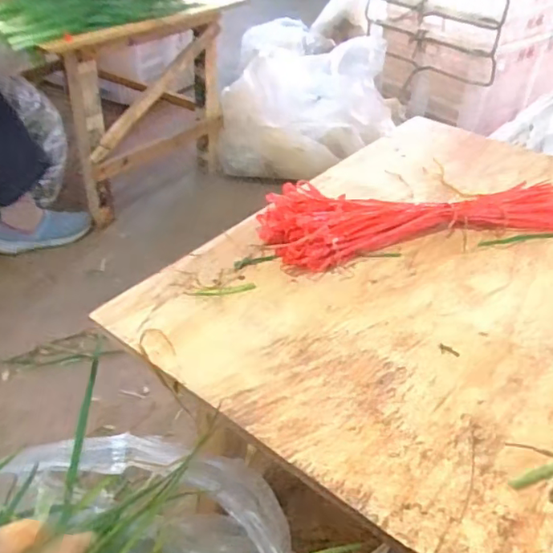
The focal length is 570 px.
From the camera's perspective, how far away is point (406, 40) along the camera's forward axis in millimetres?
1775

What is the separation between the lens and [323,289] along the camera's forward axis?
1.780ft

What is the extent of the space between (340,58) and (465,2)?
40.8 cm

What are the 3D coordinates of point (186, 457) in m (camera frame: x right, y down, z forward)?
(-0.074, 0.148, 0.466)

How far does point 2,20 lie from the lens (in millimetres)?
1082

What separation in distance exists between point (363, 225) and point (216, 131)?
1.16 m

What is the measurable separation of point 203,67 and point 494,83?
847mm

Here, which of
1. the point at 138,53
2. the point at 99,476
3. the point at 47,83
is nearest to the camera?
the point at 99,476

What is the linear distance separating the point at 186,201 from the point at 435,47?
2.896 feet

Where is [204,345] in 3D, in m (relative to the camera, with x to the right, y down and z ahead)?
(-0.061, 0.058, 0.477)

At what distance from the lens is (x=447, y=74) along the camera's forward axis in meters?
1.74

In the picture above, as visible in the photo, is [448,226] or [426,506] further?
[448,226]

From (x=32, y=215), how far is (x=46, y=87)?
3.686 ft

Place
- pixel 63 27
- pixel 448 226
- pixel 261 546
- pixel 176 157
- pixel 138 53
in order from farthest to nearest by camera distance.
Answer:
pixel 138 53 → pixel 176 157 → pixel 63 27 → pixel 448 226 → pixel 261 546

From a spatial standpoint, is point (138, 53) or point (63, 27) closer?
point (63, 27)

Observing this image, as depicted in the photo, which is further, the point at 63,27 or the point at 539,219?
the point at 63,27

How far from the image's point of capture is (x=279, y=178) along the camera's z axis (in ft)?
5.62

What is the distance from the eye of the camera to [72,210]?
5.366 feet

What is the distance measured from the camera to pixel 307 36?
2.18 metres

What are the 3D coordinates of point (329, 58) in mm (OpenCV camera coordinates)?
(137, -566, 1497)

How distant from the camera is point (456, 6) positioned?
5.303 feet

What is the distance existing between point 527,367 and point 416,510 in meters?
0.17

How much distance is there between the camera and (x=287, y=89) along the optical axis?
1544mm
